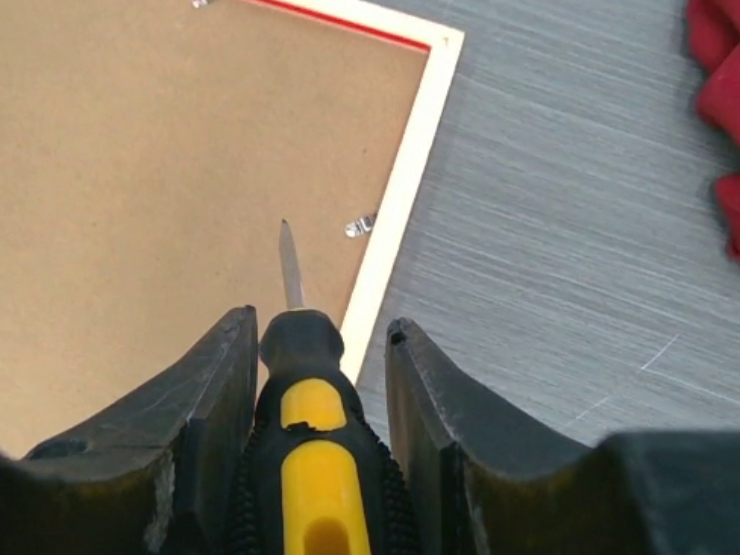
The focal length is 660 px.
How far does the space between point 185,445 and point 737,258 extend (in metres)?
0.352

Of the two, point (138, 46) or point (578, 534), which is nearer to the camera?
point (578, 534)

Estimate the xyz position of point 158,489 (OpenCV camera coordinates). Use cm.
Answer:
(-2.3, 2.3, 7.0)

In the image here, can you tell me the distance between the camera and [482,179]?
0.370 m

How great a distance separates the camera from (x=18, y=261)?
33.5cm

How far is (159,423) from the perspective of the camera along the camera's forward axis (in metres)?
0.086

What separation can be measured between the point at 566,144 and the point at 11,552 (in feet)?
1.220

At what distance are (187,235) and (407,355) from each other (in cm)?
24.8

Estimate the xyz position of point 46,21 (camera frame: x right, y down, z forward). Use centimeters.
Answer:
(-18.8, -14.8, 36.4)

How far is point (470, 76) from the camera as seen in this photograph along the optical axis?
38.3 centimetres

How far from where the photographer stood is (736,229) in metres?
0.354

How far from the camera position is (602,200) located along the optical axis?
372mm

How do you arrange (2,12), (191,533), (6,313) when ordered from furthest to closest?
(2,12) → (6,313) → (191,533)

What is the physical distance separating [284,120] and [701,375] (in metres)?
0.262

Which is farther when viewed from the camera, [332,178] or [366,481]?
[332,178]

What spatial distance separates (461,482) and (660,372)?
1.040 feet

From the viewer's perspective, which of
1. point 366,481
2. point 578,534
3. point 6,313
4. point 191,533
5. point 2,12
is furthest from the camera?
point 2,12

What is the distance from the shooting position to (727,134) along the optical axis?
384 mm

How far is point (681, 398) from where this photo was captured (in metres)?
0.352

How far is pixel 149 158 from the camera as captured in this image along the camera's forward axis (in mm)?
351

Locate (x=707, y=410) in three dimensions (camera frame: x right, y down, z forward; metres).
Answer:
(0.175, 0.069, 0.352)

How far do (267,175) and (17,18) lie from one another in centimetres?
17.7
